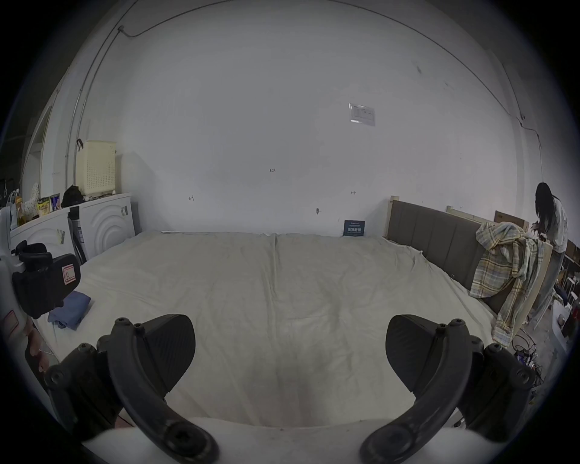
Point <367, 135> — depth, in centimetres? 110.8 centimetres.
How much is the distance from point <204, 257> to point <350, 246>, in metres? 0.834 metres.
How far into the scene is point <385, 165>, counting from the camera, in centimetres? 117.6 centimetres.
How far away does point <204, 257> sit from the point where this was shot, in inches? 30.8 inches.
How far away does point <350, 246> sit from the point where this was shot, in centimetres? 101.9 centimetres.
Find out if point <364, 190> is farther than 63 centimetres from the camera Yes.
